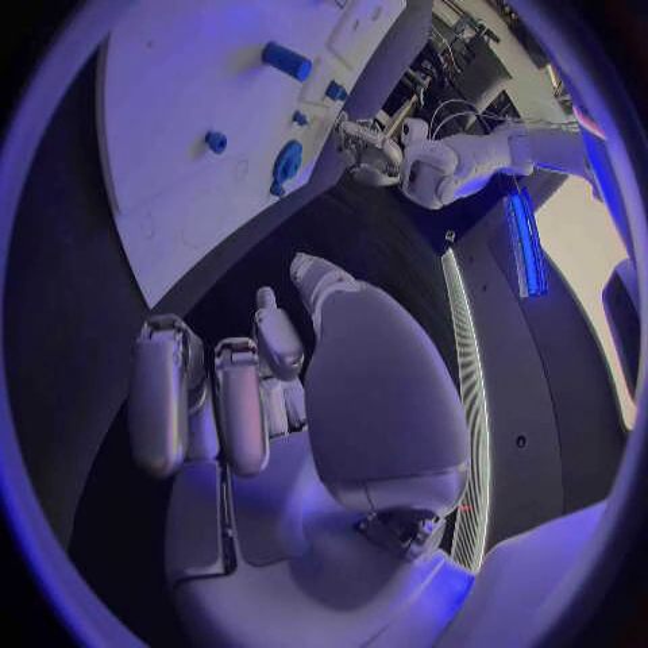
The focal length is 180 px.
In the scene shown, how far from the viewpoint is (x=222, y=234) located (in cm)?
22.3

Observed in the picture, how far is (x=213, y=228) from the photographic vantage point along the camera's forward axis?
0.655ft

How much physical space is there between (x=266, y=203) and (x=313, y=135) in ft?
0.432

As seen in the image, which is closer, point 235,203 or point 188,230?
point 188,230

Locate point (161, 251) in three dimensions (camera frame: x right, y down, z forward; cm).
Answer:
(-15.6, -5.7, 13.5)

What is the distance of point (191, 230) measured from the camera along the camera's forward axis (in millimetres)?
161

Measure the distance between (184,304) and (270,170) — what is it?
208mm

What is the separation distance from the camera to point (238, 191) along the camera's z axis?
0.196m

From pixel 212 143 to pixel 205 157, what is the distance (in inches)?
1.32

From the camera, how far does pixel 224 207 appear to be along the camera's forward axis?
192 millimetres

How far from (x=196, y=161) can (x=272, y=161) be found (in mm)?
133

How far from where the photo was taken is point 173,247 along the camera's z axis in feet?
0.489

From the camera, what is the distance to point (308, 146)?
27.3 centimetres

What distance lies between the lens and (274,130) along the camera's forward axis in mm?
172

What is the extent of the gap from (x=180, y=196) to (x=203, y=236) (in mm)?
71

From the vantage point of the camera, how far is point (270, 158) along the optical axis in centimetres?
20.8

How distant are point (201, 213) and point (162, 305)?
108 mm

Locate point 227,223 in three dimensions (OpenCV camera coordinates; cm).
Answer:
(-12.7, -11.2, 22.1)

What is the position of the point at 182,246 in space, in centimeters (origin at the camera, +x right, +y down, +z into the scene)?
(-15.1, -6.9, 16.2)
